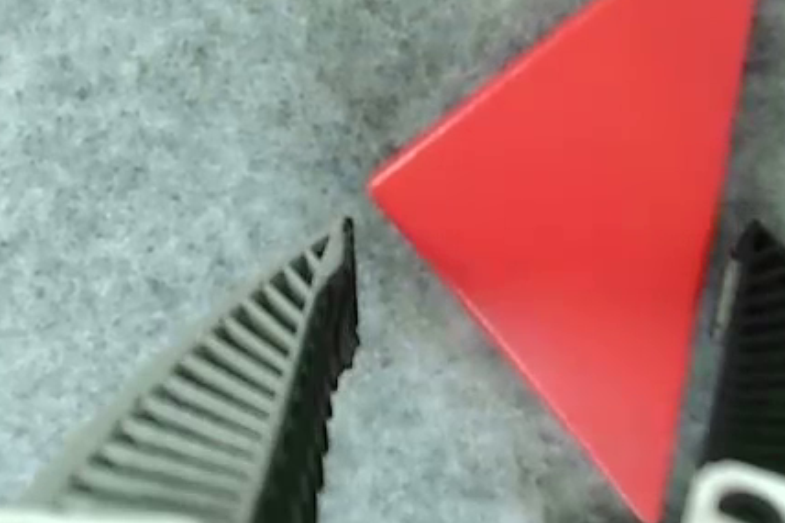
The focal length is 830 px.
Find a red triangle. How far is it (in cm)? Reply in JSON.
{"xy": [562, 197], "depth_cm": 11.4}
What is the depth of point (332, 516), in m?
0.138
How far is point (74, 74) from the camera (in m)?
0.125
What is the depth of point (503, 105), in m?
0.112
